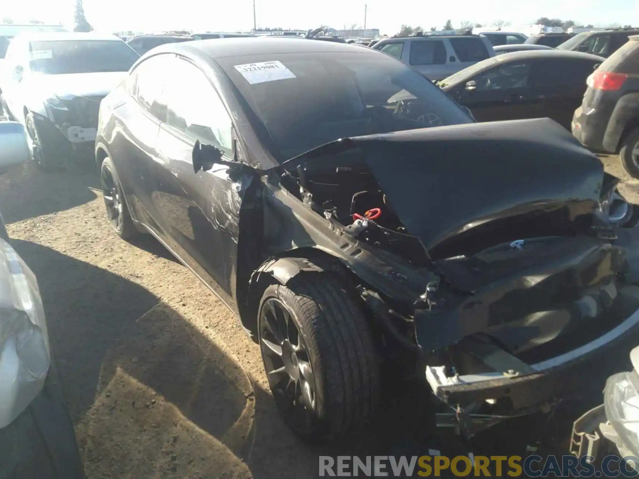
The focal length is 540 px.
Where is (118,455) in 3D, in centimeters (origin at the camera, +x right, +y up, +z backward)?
(-95, -103, -258)

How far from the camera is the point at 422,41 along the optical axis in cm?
1153

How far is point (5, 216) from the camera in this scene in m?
5.72

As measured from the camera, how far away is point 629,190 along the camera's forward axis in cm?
605

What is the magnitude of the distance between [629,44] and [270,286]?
20.7 ft

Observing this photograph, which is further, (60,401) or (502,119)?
(502,119)

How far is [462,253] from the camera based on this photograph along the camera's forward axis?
7.97 feet

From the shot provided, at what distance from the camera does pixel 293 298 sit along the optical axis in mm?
2365

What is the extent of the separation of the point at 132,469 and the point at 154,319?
4.32ft

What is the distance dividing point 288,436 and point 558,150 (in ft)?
6.36

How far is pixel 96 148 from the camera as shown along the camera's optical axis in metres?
4.88

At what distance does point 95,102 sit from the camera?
6842 mm

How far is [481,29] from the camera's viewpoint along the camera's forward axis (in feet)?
98.8

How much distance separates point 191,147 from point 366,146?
1290 mm

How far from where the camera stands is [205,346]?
11.1ft

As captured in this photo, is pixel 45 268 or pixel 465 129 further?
pixel 45 268

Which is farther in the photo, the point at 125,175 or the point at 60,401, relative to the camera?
the point at 125,175

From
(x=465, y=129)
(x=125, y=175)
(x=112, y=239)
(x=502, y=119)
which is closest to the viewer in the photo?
(x=465, y=129)

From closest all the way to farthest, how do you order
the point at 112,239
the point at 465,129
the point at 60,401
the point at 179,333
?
the point at 60,401, the point at 465,129, the point at 179,333, the point at 112,239

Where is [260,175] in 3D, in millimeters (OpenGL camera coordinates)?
(-302, 332, -2758)

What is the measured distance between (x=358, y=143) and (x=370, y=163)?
0.11 m

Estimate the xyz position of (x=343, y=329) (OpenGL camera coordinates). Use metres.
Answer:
(0.10, -0.38, -2.24)

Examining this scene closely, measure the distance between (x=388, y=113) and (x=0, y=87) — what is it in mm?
8287
